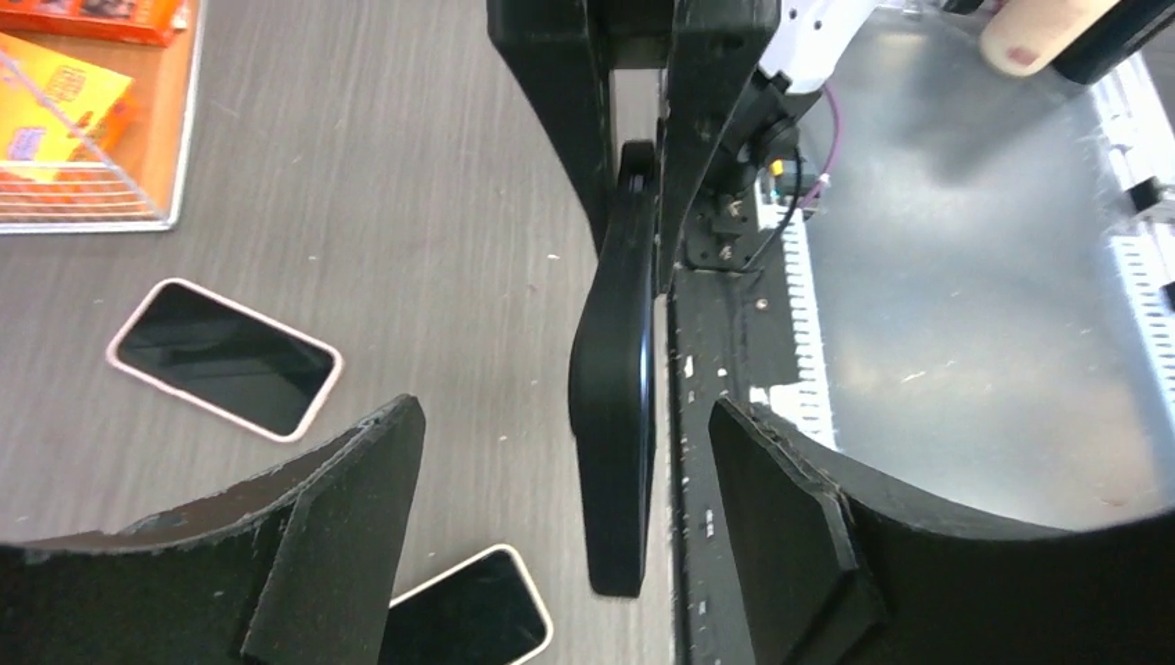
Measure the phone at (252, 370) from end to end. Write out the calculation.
Physical span ≈ 15.5 cm
Edges: (132, 316), (323, 402)
Span in pixels = √((323 - 132)² + (402 - 316)²) = 209 px
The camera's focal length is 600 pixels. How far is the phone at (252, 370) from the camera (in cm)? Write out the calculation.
Depth = focal length × physical span / span in pixels = 600 × 15.5 / 209 = 44.5 cm
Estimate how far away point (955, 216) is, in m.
0.59
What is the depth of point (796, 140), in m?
0.46
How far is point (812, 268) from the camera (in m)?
0.54
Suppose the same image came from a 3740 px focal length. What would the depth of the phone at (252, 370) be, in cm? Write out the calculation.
Depth = focal length × physical span / span in pixels = 3740 × 15.5 / 209 = 277.4 cm
